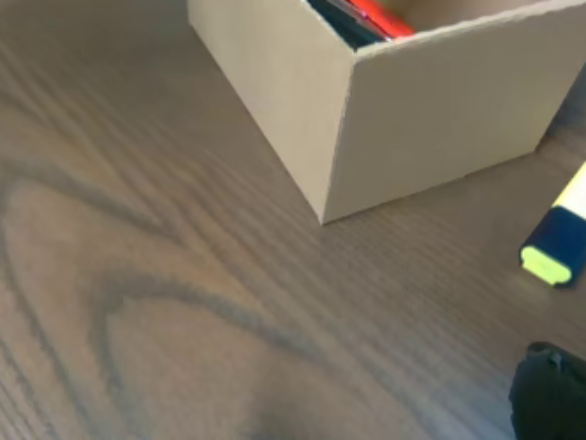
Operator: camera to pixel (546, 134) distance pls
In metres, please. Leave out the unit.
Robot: 0.340
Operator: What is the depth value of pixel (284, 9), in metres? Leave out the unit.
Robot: 0.241
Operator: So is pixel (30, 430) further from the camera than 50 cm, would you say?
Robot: no
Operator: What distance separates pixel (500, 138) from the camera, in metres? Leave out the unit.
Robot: 0.300
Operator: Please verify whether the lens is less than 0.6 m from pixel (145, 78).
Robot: yes
